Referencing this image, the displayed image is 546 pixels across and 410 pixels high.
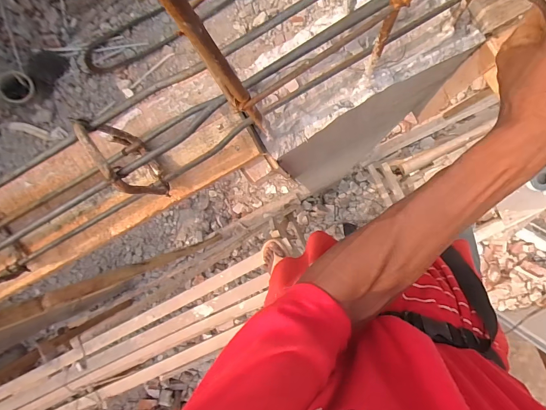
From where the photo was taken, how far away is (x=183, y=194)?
387 mm

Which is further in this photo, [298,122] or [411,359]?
[298,122]

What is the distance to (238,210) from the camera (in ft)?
9.173

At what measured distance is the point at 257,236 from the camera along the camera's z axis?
266.8 centimetres

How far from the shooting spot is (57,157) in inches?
16.02

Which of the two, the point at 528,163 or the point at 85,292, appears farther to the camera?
the point at 85,292

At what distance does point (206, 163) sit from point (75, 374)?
5.168ft

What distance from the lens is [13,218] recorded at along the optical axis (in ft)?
1.372

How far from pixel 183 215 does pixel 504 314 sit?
8.374 ft

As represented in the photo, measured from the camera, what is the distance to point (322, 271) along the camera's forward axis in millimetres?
303

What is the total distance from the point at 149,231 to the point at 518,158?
9.283ft

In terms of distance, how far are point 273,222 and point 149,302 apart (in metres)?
0.762

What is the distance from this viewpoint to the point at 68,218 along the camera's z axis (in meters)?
0.402

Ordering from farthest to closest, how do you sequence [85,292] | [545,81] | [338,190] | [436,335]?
[338,190]
[85,292]
[436,335]
[545,81]

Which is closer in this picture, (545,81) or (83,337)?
(545,81)

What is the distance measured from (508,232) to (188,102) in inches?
50.42

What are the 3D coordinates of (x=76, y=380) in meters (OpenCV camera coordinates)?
(-0.858, 0.767, 1.493)

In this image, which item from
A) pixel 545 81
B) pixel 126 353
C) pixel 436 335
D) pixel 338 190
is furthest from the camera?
pixel 338 190

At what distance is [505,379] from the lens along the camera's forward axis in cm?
29.4

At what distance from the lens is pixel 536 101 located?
23.5cm

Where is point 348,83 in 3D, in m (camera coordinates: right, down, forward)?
(0.086, -0.138, 0.380)

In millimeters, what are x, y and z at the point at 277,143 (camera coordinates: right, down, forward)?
(5, -72, 391)

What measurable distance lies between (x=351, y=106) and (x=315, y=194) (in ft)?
7.729
